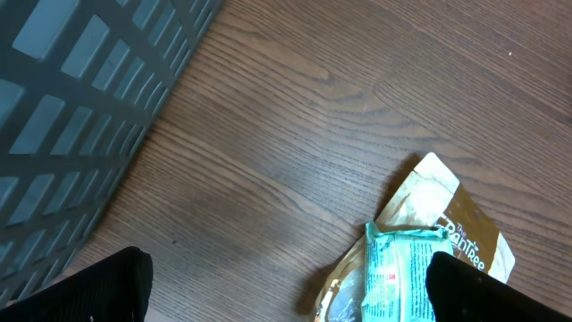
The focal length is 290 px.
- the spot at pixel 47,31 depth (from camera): 4.1 in
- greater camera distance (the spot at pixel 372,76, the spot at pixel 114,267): the spot at pixel 372,76
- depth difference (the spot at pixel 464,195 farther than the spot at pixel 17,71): 7.0 in
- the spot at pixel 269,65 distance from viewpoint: 11.4 in
